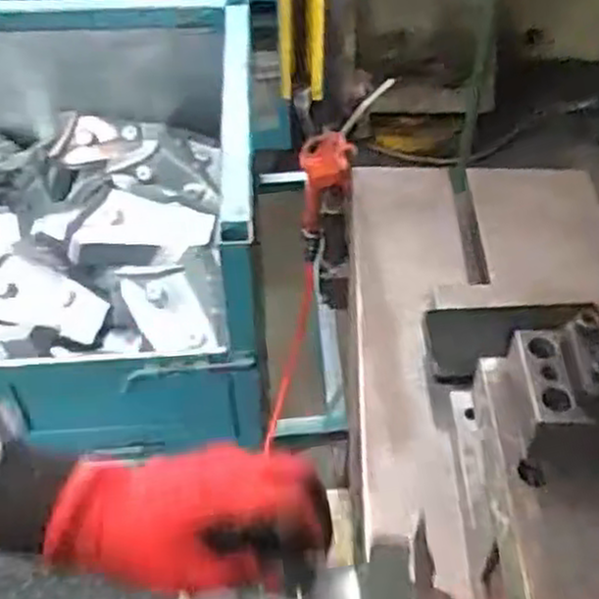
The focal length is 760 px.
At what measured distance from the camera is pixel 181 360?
1020 mm

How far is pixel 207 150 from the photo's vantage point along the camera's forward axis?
4.647 ft

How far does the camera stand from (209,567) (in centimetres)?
38.6

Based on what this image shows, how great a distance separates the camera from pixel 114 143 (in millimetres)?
1388

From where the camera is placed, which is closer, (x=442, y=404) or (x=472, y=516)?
(x=472, y=516)

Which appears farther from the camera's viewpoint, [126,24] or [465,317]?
[126,24]

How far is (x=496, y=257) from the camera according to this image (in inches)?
36.63

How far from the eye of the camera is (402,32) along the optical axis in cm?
244.9

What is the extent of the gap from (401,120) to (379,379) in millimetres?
2109

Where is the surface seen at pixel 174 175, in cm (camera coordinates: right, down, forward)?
(-21.1, -21.4, 130.8)

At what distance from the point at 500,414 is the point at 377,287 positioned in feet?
0.975

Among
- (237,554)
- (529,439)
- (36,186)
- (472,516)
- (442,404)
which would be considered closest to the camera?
(237,554)

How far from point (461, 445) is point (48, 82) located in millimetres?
1059

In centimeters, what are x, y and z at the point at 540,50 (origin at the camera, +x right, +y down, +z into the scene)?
(88.8, -91.8, 271.3)

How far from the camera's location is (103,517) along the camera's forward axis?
392mm

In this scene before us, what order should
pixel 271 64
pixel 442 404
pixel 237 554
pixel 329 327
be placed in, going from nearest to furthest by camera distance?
pixel 237 554
pixel 442 404
pixel 329 327
pixel 271 64

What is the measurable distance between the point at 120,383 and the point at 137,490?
652 mm

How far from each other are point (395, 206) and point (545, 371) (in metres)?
0.429

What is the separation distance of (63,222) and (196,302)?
0.265 m

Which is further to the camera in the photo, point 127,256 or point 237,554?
point 127,256

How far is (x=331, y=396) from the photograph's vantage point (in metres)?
1.163

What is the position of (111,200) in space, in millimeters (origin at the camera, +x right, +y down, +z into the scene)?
(-290, -156, 1194)

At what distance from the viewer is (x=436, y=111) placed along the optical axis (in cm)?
263.5
